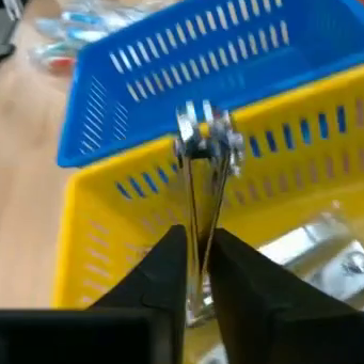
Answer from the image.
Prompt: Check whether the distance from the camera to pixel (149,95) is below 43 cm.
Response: Yes

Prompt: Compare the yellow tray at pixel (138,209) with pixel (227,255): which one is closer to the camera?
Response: pixel (227,255)

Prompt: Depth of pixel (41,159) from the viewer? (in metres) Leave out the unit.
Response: 0.278

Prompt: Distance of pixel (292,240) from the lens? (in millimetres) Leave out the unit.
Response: 148

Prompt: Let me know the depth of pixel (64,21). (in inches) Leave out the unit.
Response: 15.1

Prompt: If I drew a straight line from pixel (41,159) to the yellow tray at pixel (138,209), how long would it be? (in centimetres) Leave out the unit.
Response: 14.8

